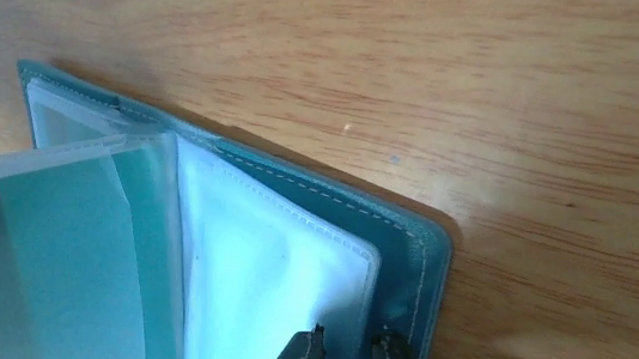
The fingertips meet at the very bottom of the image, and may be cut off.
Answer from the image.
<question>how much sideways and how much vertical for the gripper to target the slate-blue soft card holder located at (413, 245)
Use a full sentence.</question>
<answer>The gripper is lined up with the slate-blue soft card holder located at (413, 245) once it moves 0.5 inches right and 1.0 inches up.</answer>
